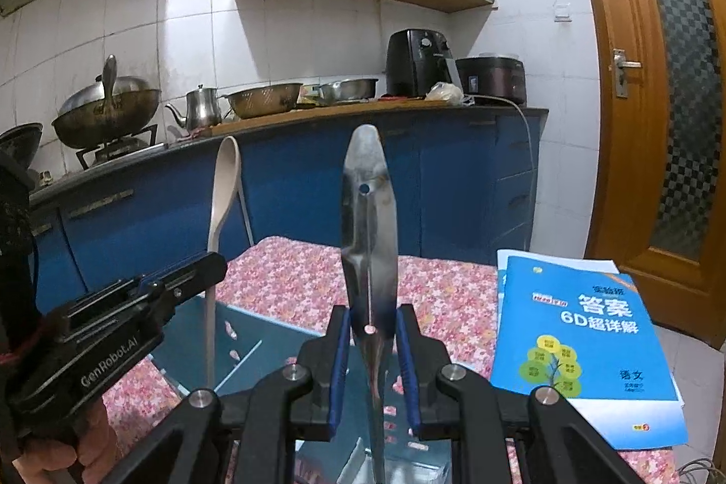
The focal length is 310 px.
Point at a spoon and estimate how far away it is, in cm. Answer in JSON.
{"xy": [227, 163], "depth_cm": 17.9}
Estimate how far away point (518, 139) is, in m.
1.07
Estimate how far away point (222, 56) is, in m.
0.84
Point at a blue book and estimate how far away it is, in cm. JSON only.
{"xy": [578, 332], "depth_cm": 25.1}
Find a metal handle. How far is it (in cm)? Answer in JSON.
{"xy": [123, 193], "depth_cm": 41.8}
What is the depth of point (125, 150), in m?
0.55
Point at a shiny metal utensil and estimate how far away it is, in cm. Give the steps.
Position in the image: (368, 198)
Edges: (350, 310), (395, 310)
Apparent size = 395 − 350 = 45 px
Actual size ≈ 1.7 cm
Distance from the camera = focal length × actual size / apparent size = 310 × 1.7 / 45 = 11.7 cm
